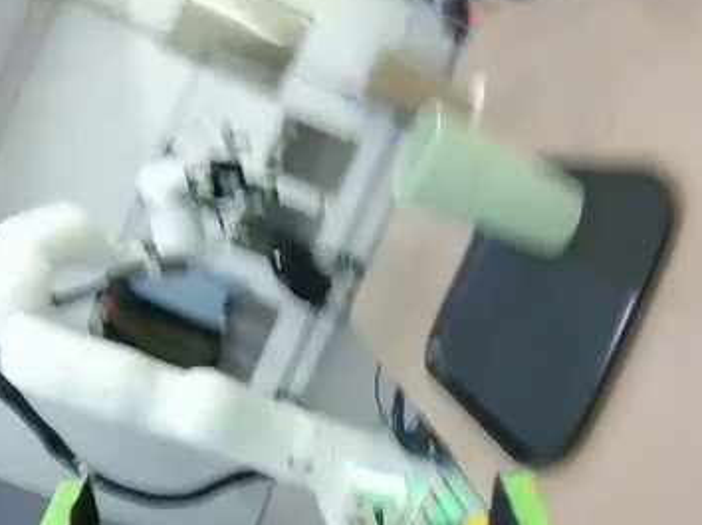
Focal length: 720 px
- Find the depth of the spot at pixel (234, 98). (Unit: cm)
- About 422.0 cm.
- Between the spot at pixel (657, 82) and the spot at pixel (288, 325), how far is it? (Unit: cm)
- About 398.9 cm.
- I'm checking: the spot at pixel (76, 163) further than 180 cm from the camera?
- Yes.
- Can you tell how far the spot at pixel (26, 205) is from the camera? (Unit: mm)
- About 4146 mm.
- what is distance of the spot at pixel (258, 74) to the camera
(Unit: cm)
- About 422.0 cm.
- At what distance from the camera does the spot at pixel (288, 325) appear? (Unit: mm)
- About 4484 mm.
